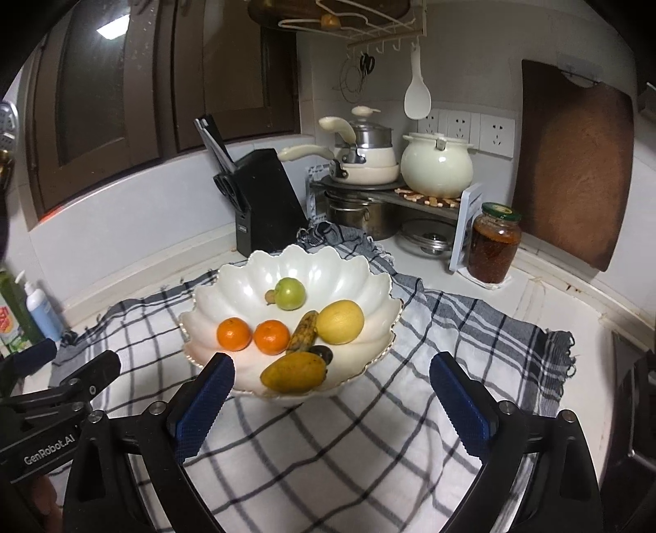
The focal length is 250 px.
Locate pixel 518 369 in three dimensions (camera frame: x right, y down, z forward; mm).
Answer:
(257, 120, 264)

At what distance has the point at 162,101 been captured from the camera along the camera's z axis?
14.56 inches

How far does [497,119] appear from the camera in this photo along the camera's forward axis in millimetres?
374

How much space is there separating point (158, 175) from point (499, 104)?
0.746 metres

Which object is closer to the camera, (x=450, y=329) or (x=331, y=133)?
(x=450, y=329)

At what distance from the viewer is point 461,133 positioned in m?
0.459

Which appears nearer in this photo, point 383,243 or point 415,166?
point 415,166

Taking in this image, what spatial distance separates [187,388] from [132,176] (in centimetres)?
53.2

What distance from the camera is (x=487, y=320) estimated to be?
1.131 ft

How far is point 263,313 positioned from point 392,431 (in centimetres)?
25.6

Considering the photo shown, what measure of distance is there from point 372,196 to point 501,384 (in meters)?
0.421

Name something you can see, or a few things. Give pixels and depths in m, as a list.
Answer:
- spotted banana (302, 332): 0.308 m
- cream kettle (436, 163): 0.417 m
- jar (494, 243): 0.385 m
- checked cloth (328, 442): 0.221 m
- lemon (340, 321): 0.296 m
- green apple (290, 293): 0.363 m

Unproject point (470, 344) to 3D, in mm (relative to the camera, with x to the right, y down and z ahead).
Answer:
(194, 87, 311)

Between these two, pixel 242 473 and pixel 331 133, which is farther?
pixel 331 133

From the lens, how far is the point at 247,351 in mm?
318

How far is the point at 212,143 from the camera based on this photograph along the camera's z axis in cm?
36.8

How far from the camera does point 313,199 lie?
0.633 meters

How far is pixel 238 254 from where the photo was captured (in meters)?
0.567
